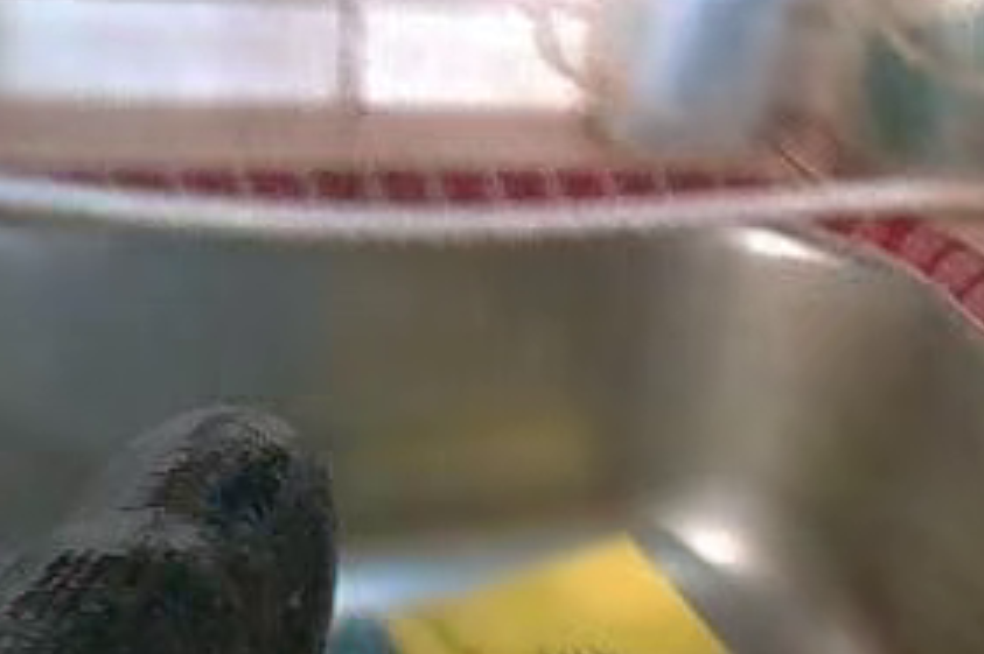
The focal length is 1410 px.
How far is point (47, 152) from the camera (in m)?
0.425
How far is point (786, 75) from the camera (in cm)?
49.0
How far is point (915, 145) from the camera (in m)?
0.465
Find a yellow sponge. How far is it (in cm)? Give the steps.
Location: (604, 596)
Endpoints: (434, 604), (706, 628)
Apparent size = sqrt((706 - 434)**2 + (628 - 604)**2) = 273 px
Physical size ~ 9.1 cm
Depth = focal length * physical size / apparent size = 1410 * 9.1 / 273 = 47.0 cm
